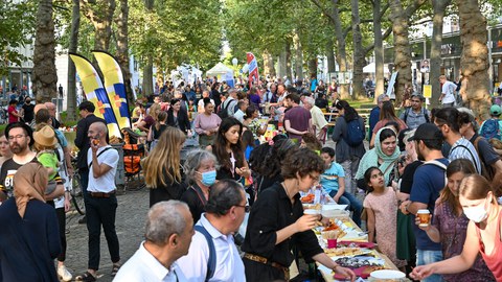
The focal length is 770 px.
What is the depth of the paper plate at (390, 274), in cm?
586.3
